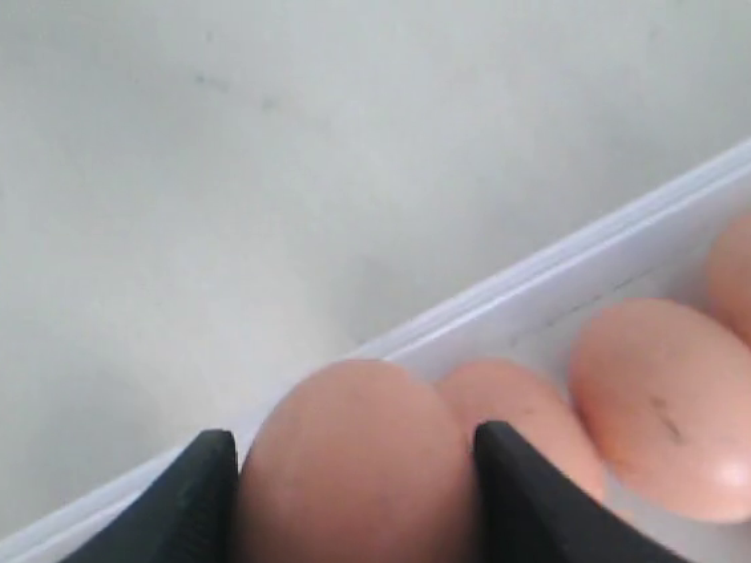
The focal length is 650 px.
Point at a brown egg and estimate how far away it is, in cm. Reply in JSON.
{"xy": [356, 530], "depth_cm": 9.3}
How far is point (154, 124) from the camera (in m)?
0.233
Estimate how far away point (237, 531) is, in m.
0.103
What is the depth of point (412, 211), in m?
0.210
